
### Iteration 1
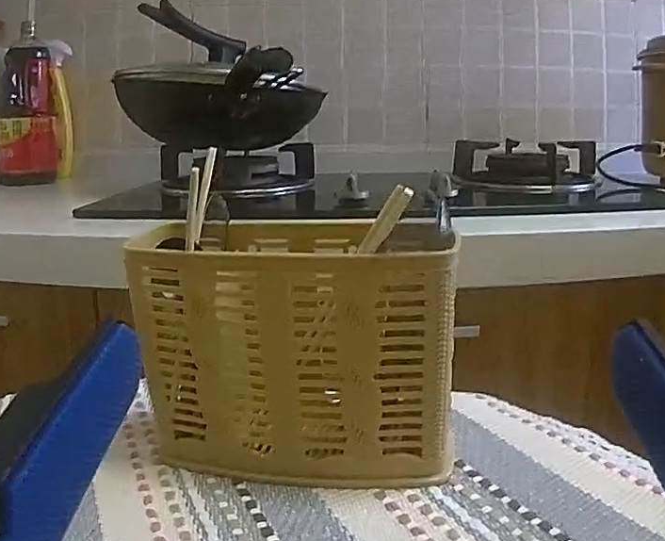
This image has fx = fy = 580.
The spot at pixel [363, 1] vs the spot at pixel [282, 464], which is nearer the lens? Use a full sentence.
Depth-wise, of the spot at pixel [363, 1] and the spot at pixel [282, 464], the nearer is the spot at pixel [282, 464].
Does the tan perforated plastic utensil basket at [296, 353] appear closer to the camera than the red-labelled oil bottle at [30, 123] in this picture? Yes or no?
Yes.
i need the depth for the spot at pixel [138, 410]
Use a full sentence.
In this image, the depth of the spot at pixel [138, 410] is roughly 0.418 metres.
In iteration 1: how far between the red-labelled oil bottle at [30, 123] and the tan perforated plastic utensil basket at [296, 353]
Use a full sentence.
The direct distance between the red-labelled oil bottle at [30, 123] and the tan perforated plastic utensil basket at [296, 353] works out to 0.817 metres.

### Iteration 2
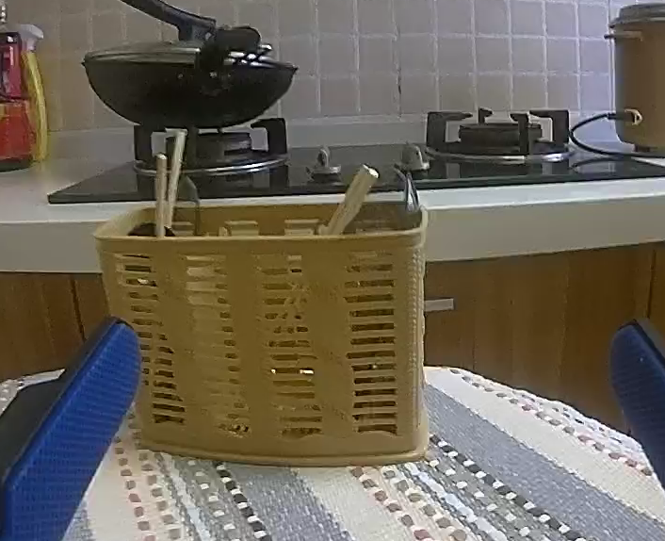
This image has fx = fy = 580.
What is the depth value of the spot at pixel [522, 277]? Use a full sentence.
From where the picture was taken, the spot at pixel [522, 277] is about 0.541 metres away.
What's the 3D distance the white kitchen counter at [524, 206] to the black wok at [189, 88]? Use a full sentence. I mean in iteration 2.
The vector from the white kitchen counter at [524, 206] to the black wok at [189, 88] has a length of 0.413 metres.
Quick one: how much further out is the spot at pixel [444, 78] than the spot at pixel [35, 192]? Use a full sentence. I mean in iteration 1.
The difference in camera distance, the spot at pixel [444, 78] minus the spot at pixel [35, 192], is 0.210 metres.
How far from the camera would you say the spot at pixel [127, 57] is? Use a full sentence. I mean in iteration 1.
The spot at pixel [127, 57] is at a depth of 1.032 metres.
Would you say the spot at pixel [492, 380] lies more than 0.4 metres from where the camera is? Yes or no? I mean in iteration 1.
Yes.
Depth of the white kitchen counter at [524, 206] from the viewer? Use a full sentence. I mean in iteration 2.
The estimated depth of the white kitchen counter at [524, 206] from the camera is 0.508 metres.
